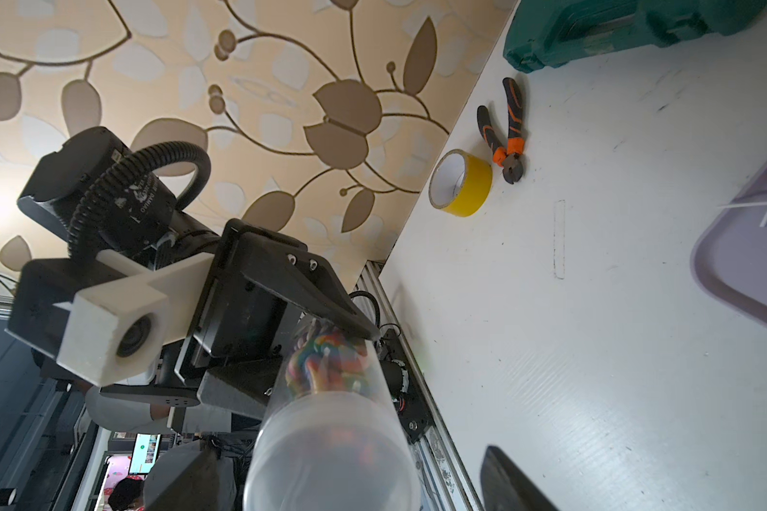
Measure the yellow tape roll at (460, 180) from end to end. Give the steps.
True span ~ 9.8 cm
Opposite edges: (433, 172), (487, 195)
Span in pixels = sqrt((487 - 433)**2 + (195 - 172)**2) = 59 px
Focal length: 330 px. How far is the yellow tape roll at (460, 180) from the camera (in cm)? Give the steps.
Depth = focal length * true span / span in pixels = 330 * 9.8 / 59 = 54.8 cm
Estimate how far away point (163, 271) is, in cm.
15.8
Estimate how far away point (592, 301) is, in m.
0.332
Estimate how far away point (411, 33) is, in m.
0.562
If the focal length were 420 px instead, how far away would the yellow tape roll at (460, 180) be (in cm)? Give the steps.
Depth = focal length * true span / span in pixels = 420 * 9.8 / 59 = 69.8 cm
